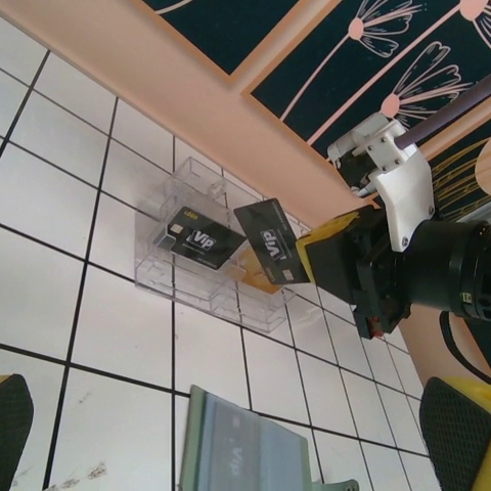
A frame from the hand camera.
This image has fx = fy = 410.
side shift to align with the black VIP card at x=199, y=239 (cm; use signs: + is left): 2.4
the black VIP card at x=199, y=239 depth along approach from fingertips (cm): 31.2
